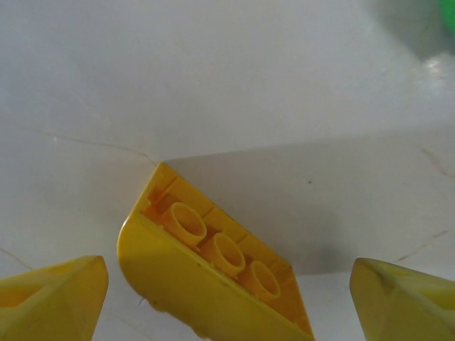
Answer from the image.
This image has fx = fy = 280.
**Question:** depth of the long yellow brick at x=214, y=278
**Answer:** 0.070 meters

**Question:** For the long yellow brick, what's the left/right correction for the gripper?
**Answer:** Left by 0.004 meters

